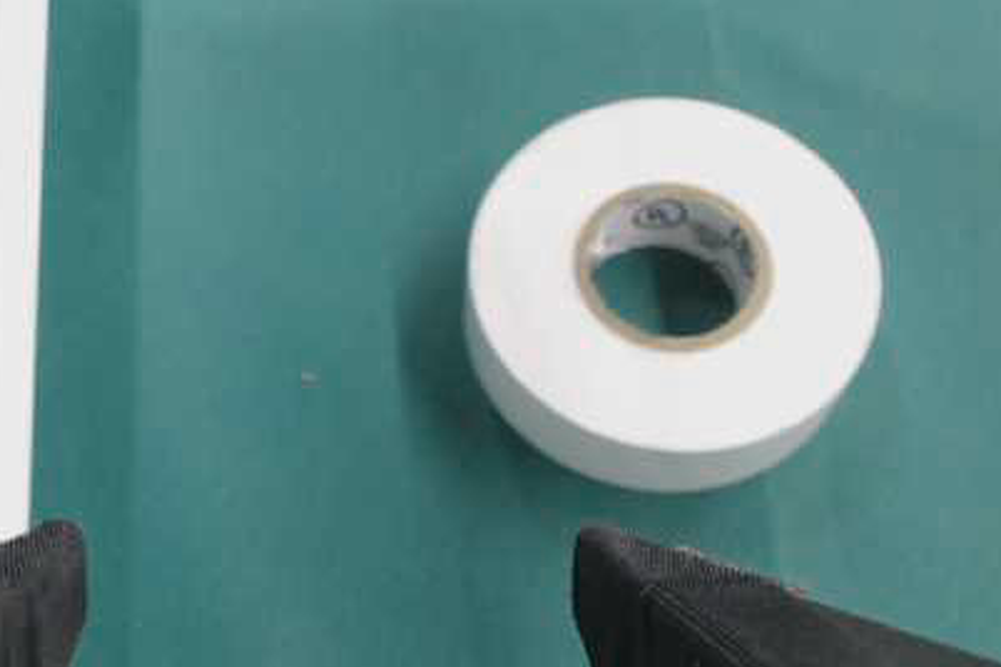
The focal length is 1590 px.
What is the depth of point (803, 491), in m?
0.296
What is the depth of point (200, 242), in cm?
32.2
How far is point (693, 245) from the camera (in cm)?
31.5
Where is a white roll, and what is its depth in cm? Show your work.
Location: (641, 409)
Edge pixels: (470, 287), (878, 304)
Size in the image = sqrt((878 - 470)^2 + (304 - 287)^2) = 408 px
Physical size ≈ 7.4 cm
Distance from the camera = focal length * physical size / size in the image = 1590 * 7.4 / 408 = 28.8 cm
